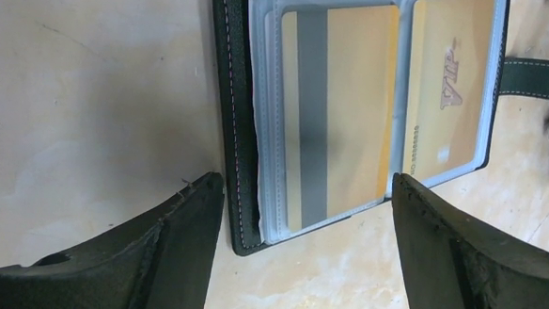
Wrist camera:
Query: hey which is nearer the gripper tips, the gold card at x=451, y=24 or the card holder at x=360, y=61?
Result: the card holder
